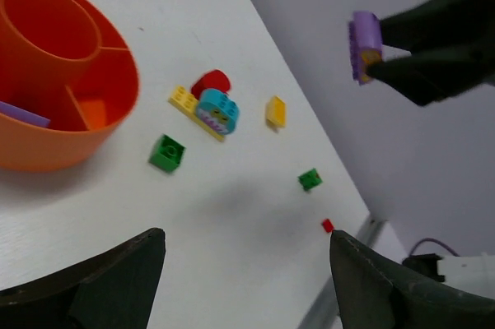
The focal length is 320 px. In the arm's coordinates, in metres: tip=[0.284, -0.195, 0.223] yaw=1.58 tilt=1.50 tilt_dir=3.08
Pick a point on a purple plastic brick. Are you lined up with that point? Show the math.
Purple plastic brick: pixel (365, 26)
Spot straight below the gripper: (80, 315)
Offset right in the picture ≈ 0.060 m
Offset up in the picture ≈ 0.176 m
Picture right, in the arm's axes = (cos(yaw), sin(yaw)) = (cos(1.58), sin(1.58)) = (-0.009, 1.000)
Picture up, in the arm's axes = (-sin(yaw), cos(yaw)) = (-1.000, -0.009)
Move = offset right · picture right + offset up · picture up = 0.060 · (-0.009, 1.000) + 0.176 · (-1.000, -0.009) = (-0.177, 0.058) m
Target = tip + move = (0.284, -0.195) + (-0.177, 0.058) = (0.107, -0.137) m
Length of the move = √((-0.177)² + 0.058²) = 0.186 m
Lined up (within 0.02 m)? 0.186 ≥ 0.02, so no
